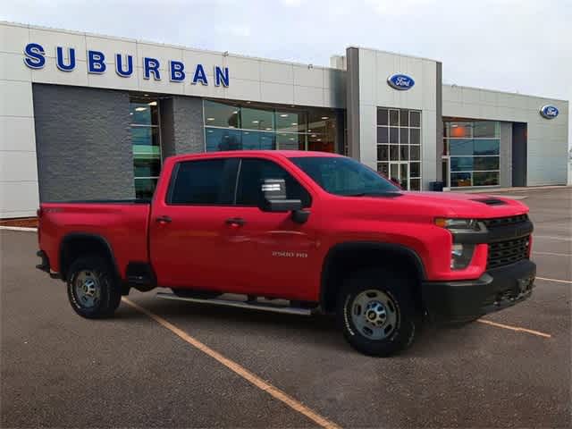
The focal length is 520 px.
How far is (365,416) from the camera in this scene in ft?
11.7

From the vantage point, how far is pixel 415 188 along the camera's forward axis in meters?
34.8

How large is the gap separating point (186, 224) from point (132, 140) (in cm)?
2113

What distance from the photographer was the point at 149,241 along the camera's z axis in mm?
5977

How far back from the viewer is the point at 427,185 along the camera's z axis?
35.1 metres

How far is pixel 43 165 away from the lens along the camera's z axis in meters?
22.3

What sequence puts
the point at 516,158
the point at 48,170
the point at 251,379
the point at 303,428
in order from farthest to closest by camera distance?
the point at 516,158 > the point at 48,170 > the point at 251,379 > the point at 303,428

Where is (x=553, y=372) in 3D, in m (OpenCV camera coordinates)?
(2.23, 1.31, 4.32)

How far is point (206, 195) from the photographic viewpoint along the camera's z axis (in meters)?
5.79

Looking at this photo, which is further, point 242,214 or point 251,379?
point 242,214

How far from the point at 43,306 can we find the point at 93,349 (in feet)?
8.02

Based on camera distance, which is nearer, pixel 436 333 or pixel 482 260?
pixel 482 260

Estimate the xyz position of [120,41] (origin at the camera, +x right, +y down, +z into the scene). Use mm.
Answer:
(-7460, -7782, 23375)

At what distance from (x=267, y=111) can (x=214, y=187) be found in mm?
25468

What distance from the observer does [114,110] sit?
78.4 feet

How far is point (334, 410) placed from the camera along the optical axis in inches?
145

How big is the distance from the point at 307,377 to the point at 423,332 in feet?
5.78

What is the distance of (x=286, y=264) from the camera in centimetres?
507

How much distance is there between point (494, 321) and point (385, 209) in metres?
2.37

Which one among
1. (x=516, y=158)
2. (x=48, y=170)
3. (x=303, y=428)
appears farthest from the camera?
(x=516, y=158)

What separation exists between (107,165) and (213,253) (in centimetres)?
1993

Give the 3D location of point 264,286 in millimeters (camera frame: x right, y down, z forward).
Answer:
(-212, 727, 5246)
